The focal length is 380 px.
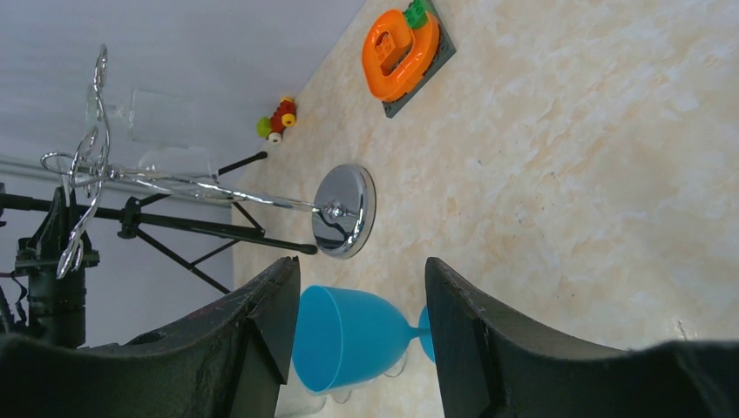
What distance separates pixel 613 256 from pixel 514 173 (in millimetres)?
118

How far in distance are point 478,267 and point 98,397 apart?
0.377 m

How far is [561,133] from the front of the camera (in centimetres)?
34.1

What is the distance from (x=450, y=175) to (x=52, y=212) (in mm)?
483

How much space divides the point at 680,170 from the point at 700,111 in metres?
0.043

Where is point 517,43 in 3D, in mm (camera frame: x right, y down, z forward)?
(155, -176, 392)

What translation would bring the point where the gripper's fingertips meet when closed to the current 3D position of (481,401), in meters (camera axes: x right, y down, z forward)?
(0.027, 0.018, -0.073)

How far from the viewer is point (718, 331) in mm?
240

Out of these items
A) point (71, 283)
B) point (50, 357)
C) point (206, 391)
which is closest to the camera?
point (50, 357)

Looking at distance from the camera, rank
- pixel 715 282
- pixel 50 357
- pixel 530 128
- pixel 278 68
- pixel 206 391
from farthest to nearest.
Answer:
pixel 278 68, pixel 530 128, pixel 715 282, pixel 206 391, pixel 50 357

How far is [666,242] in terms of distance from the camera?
268 millimetres

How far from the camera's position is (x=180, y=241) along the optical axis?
95.7cm

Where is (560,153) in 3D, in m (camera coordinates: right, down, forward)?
(0.173, -0.052, 0.339)

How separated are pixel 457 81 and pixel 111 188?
2.867 feet

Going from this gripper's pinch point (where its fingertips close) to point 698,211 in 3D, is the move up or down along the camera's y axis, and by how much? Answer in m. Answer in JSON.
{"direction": "up", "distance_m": 0.021}

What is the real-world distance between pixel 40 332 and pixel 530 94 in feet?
2.071

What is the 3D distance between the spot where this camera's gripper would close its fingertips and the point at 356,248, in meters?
0.401

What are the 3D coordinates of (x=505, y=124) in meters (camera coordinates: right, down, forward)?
(0.140, -0.090, 0.390)

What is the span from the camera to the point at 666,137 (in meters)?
0.278

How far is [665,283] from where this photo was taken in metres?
0.265

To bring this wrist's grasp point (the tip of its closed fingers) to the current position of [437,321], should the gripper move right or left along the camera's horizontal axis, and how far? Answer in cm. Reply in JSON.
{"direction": "right", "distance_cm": 2.6}

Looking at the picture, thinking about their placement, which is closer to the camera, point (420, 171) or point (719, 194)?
point (719, 194)

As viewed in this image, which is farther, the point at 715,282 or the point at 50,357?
the point at 715,282

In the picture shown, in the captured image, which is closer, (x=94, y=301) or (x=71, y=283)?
(x=71, y=283)

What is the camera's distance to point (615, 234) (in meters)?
0.295

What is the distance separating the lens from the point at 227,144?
2.963ft

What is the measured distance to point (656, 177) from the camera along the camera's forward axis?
0.279 meters
